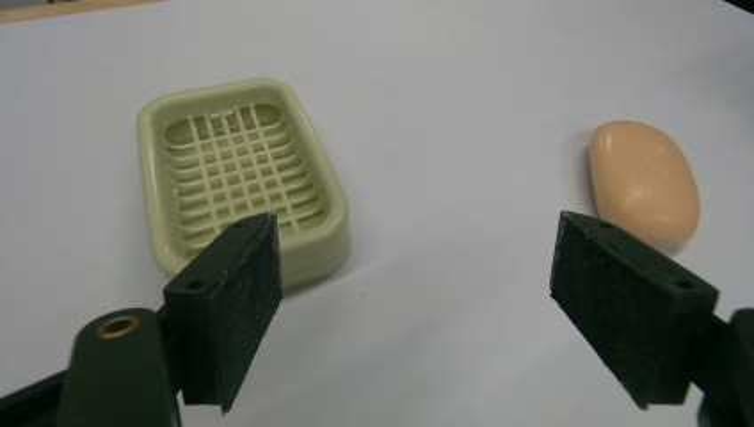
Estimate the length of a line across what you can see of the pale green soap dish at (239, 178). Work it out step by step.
Real size ≈ 8.6 cm
Edge pixels: (146, 202), (337, 176)
Size in the image = √((337 − 146)² + (202 − 176)²) = 193 px
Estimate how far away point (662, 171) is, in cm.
21.5
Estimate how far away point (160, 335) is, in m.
0.062
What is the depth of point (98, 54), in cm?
28.5
